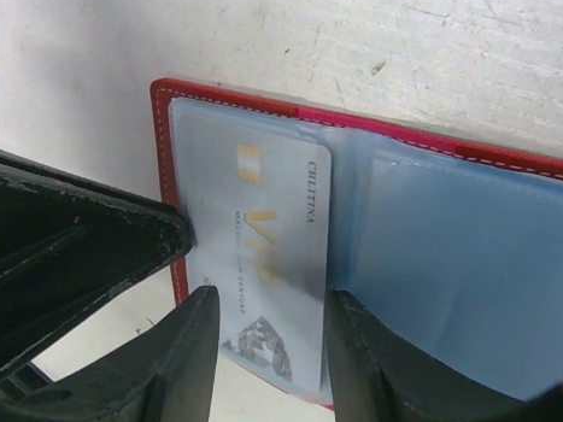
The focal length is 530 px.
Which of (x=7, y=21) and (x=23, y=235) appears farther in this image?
(x=7, y=21)

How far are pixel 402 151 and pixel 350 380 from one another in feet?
0.185

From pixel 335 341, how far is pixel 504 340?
4.1cm

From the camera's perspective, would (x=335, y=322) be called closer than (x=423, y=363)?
No

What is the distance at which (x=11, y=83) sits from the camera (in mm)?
229

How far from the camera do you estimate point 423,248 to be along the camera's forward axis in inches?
5.09

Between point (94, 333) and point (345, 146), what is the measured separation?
0.202 meters

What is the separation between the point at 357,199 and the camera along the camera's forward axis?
13.7 cm

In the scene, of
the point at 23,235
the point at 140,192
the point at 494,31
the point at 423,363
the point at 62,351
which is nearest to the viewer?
the point at 423,363

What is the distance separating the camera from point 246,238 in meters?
0.164

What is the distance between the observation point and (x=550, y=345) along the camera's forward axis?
4.60 inches

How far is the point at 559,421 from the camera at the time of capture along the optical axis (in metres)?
0.033

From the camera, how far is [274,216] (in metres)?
0.154

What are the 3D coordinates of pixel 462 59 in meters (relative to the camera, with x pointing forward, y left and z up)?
(0.114, -0.039, 0.033)

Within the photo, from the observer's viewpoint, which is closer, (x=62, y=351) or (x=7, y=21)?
(x=7, y=21)

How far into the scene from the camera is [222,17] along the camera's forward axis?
0.484 feet

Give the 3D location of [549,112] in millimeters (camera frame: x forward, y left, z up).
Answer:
(107, -55, 20)

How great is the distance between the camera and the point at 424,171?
12.3cm

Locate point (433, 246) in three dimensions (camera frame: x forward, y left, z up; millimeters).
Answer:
(128, -37, -9)

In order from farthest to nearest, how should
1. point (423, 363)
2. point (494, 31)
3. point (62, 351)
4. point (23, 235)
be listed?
point (62, 351), point (23, 235), point (494, 31), point (423, 363)

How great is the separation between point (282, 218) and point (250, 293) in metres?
0.034
